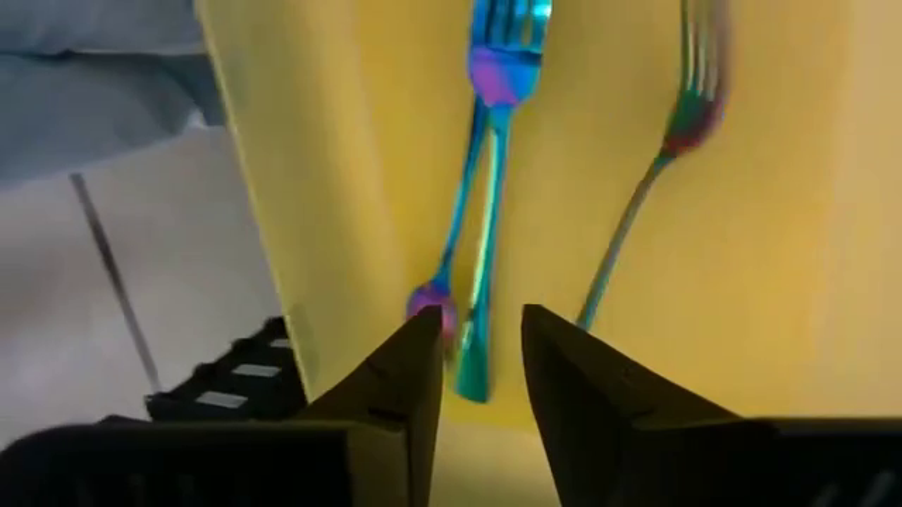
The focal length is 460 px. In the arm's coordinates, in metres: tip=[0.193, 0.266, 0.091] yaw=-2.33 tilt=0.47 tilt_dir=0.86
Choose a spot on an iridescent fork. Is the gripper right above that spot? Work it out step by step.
Iridescent fork: pixel (696, 113)
Where the gripper would land: (574, 229)
Gap right in the picture ≈ 0.035 m
Gap up in the picture ≈ 0.044 m
Picture right, in the arm's axes = (cos(yaw), sin(yaw)) = (cos(-2.33), sin(-2.33)) = (-0.688, -0.725)
Picture up, in the arm's axes = (-sin(yaw), cos(yaw)) = (0.725, -0.688)
Move = gap right × picture right + gap up × picture up = 0.035 × (-0.688, -0.725) + 0.044 × (0.725, -0.688) = (0.008, -0.056) m
New position = tip + move = (0.193, 0.266) + (0.008, -0.056) = (0.201, 0.210) m
Distance to move = √(0.008² + (-0.056)²) = 0.057 m
Lined up (within 0.02 m)? 0.057 ≥ 0.02, so no
